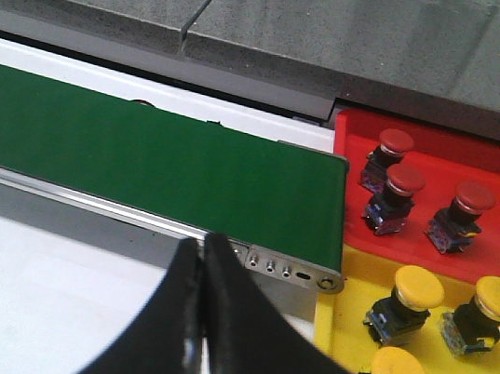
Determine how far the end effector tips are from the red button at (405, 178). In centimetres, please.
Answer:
40.3 centimeters
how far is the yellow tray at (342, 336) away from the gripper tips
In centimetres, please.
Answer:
34.3 centimeters
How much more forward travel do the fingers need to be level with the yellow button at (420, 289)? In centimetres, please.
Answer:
20.2 centimeters
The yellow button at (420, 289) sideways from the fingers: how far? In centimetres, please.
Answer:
16.8 centimeters to the right
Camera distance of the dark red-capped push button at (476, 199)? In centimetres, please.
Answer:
45.2 centimeters
